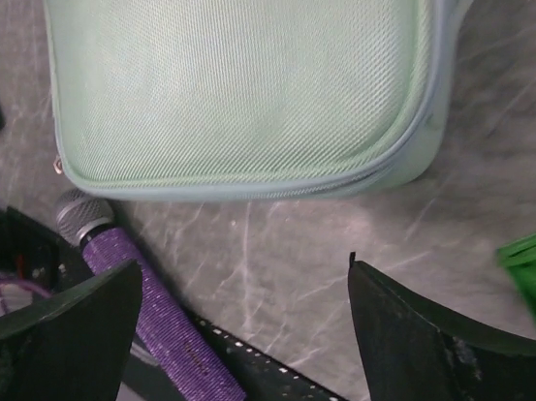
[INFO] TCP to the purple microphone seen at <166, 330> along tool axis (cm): 4.4
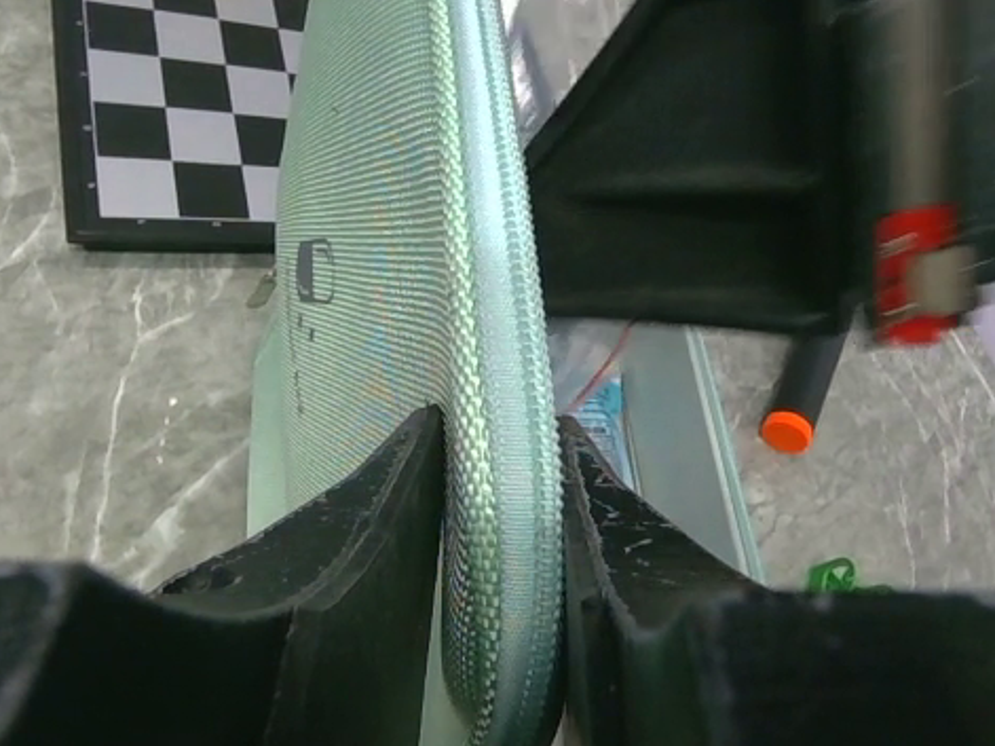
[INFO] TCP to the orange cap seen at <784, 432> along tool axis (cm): 22.2
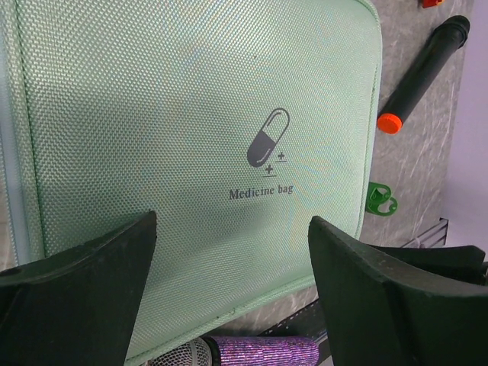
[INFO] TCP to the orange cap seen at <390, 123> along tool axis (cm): 25.4
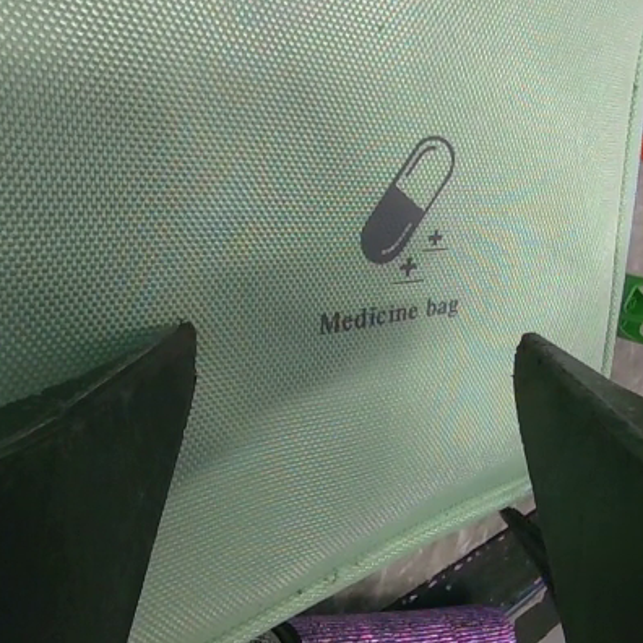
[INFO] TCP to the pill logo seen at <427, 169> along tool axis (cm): 5.1
